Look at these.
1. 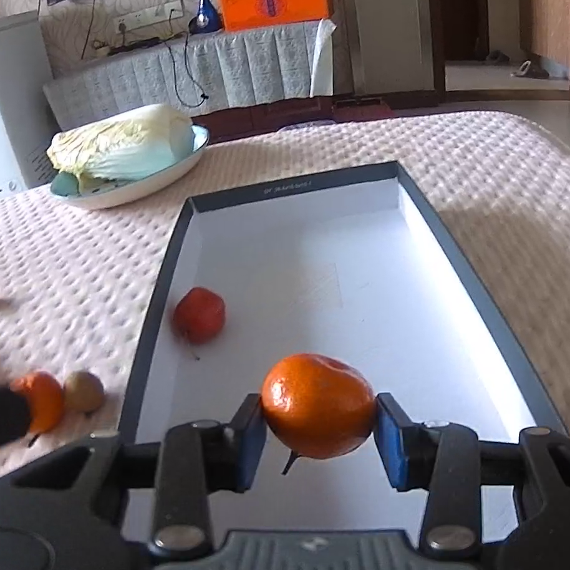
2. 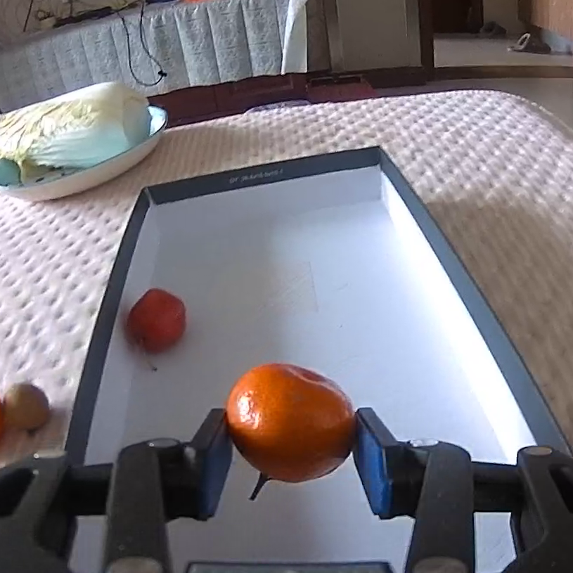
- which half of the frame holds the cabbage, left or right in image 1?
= left
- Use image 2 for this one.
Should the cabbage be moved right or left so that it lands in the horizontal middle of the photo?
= right
